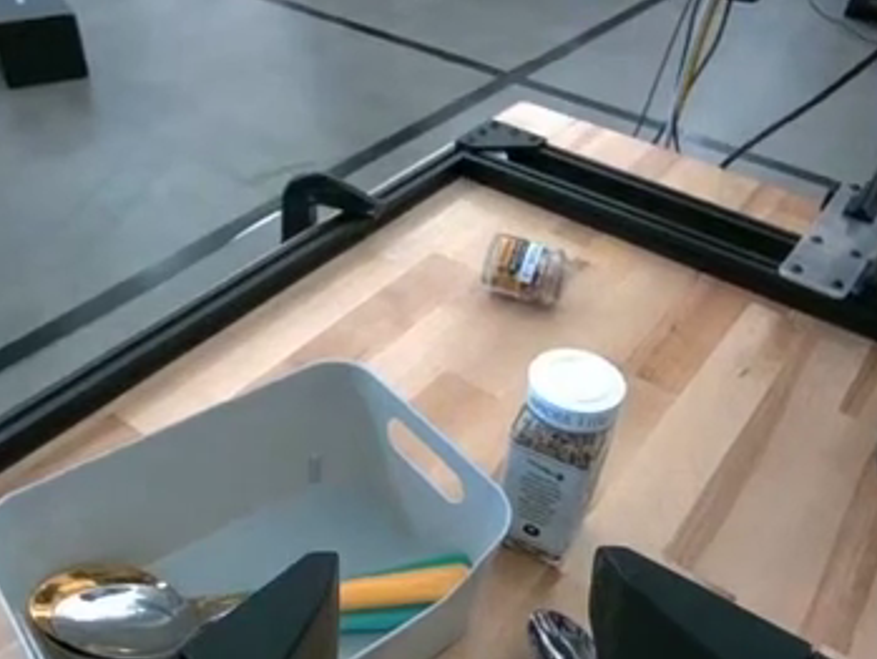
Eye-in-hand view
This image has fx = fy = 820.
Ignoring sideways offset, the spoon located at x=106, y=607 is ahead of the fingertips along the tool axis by 214 mm.
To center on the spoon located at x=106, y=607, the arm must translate left.
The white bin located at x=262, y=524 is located 335 mm from the end effector's fingertips.
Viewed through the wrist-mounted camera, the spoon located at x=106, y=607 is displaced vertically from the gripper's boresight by 136 mm down.
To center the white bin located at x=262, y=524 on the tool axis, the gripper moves 81 mm left and 135 mm down.
